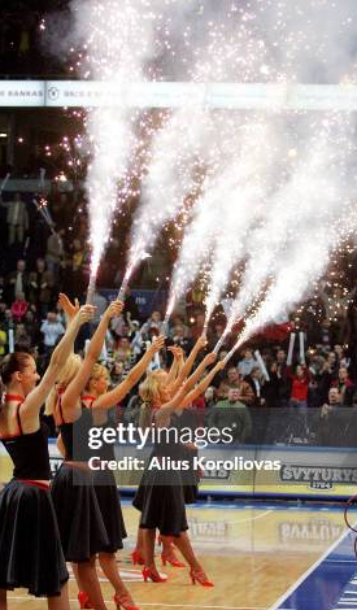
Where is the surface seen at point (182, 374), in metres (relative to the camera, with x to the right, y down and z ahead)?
(0.03, 0.61, 11.37)

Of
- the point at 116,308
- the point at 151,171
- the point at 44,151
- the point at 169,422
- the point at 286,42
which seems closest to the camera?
the point at 116,308

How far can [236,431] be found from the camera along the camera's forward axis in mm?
19090

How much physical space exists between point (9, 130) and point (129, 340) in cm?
1063

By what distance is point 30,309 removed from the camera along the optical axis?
893 inches

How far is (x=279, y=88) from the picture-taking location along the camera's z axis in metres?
21.3

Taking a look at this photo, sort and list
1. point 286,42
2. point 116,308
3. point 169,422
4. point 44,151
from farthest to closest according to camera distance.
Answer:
point 44,151
point 286,42
point 169,422
point 116,308

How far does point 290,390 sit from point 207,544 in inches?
215

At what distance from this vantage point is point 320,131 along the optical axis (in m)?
21.8

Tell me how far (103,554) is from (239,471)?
10645mm

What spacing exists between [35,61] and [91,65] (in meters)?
2.89

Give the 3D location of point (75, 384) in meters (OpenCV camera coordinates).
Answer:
(-0.63, 0.49, 7.91)

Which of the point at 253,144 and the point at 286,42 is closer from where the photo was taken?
the point at 286,42

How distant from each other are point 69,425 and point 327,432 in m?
11.0

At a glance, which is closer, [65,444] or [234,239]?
[65,444]

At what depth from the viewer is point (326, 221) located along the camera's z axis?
67.1 ft

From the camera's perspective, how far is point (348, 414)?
61.9 feet

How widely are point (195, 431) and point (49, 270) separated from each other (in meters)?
6.88

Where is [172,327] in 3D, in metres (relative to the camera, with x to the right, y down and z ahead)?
(-0.11, 0.38, 21.42)

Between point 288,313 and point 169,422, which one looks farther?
point 288,313

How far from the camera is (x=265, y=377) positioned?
19.8 meters

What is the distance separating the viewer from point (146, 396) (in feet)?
36.3

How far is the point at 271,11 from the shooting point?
17.5 metres
